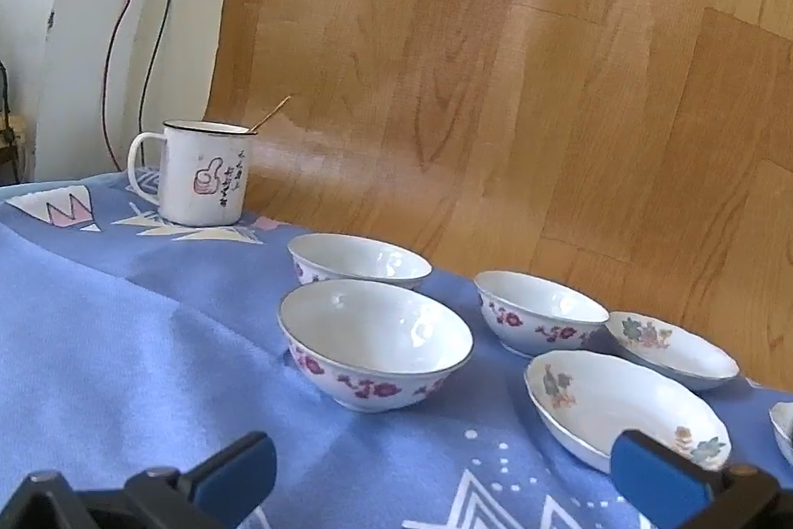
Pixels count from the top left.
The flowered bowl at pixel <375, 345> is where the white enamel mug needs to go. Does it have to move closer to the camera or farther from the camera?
Closer.

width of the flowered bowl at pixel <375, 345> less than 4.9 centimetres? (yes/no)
No.

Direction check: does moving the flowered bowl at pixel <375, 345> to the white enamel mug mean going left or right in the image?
Left.

